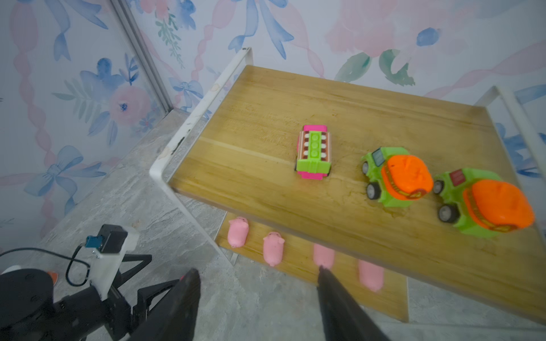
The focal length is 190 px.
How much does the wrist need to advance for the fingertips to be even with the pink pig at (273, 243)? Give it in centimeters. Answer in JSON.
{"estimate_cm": 14.8}
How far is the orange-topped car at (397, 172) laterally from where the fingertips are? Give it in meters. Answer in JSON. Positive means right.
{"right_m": 0.098}
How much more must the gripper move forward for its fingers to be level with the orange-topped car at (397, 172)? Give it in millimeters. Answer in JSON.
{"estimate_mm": 56}
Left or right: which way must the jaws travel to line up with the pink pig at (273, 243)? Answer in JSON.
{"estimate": "right"}
